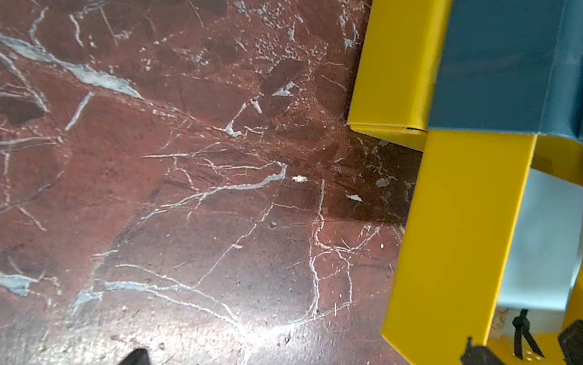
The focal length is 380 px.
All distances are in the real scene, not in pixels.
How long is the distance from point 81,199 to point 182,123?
2.52 inches

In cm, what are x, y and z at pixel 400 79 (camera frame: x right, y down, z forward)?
(6.2, -5.5, 20.7)

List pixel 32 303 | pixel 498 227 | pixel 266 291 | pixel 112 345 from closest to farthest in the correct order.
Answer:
pixel 498 227 < pixel 32 303 < pixel 112 345 < pixel 266 291

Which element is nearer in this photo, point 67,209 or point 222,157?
point 67,209

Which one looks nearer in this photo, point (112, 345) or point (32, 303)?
point (32, 303)

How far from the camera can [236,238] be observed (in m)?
0.246

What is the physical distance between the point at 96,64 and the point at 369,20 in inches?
6.66

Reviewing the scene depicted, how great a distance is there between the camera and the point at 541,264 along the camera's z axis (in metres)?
0.239

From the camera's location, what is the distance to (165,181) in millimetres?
221

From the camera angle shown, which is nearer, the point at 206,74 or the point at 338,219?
the point at 206,74

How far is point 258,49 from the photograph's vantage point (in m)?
0.234

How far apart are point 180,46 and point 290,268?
0.153m

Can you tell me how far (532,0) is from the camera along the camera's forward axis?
14.3cm

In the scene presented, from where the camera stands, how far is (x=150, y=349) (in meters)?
0.232

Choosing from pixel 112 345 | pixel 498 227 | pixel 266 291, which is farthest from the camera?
pixel 266 291

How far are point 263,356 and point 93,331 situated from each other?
108mm

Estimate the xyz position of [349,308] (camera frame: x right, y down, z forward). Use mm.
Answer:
(46, 89, 296)

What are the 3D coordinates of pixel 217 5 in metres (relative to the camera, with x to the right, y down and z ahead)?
(-0.044, -0.099, 0.219)

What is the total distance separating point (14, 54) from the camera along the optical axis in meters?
0.181

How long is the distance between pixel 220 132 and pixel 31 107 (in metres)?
0.095

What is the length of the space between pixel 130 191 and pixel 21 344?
0.086 meters

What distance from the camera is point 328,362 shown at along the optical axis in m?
0.293

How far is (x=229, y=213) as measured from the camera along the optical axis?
241mm
